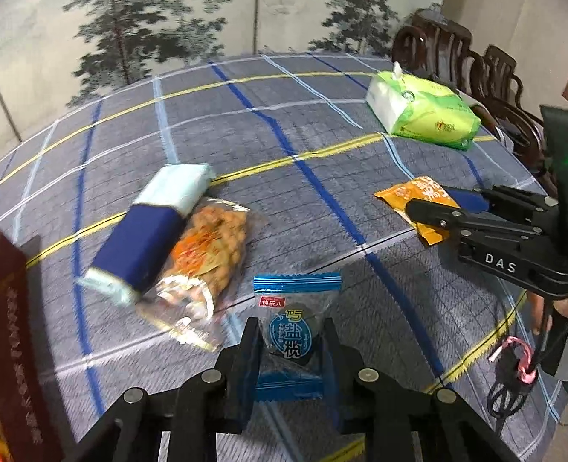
From where the picture was taken, pixel (328, 158) is about 24 cm away.
As far as I can tell, pixel (113, 382) is 11 cm from the camera.
The distance from the camera to pixel (422, 133) is 27 cm.
The z-distance from the camera to pixel (490, 198) is 17 cm.
The distance separating pixel (479, 290) and pixel (248, 76) is roughly 41 cm.
